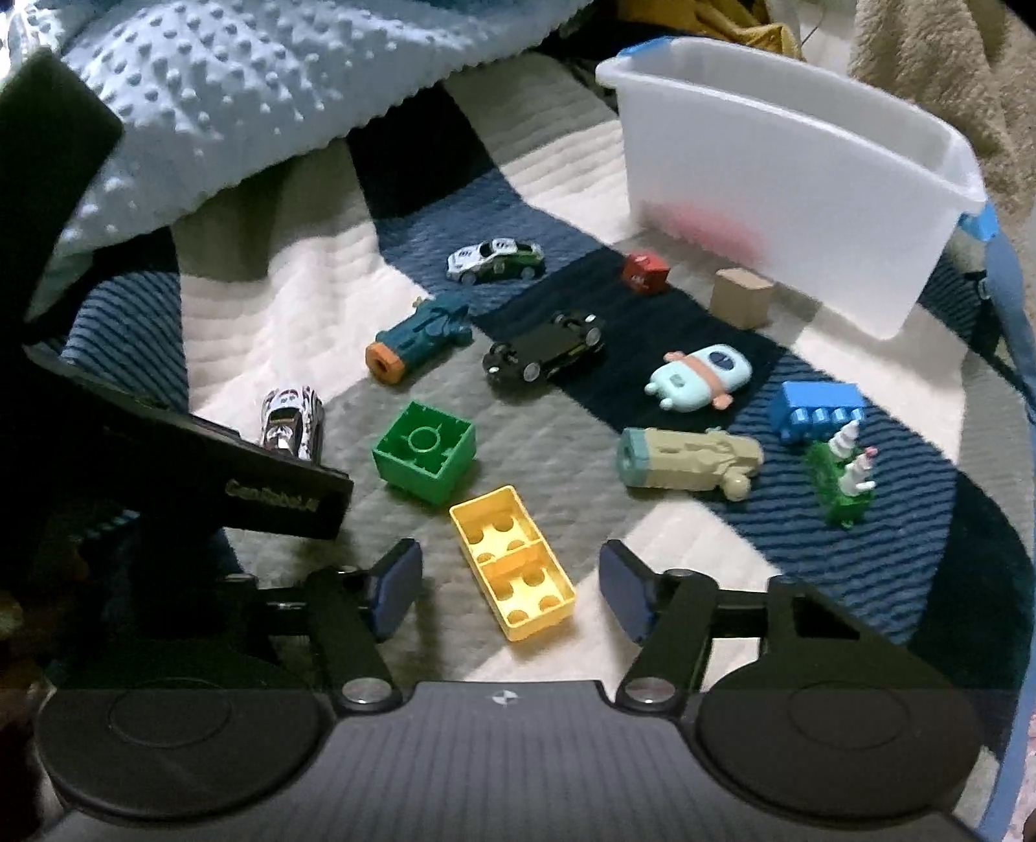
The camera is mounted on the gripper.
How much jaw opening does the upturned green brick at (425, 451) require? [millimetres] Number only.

36

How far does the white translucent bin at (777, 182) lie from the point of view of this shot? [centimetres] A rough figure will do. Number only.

24

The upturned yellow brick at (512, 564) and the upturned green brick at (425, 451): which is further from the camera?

upturned green brick

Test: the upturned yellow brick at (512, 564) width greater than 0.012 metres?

yes

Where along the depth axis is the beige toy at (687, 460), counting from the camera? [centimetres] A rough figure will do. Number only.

18

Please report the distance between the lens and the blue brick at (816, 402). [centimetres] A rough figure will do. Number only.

19

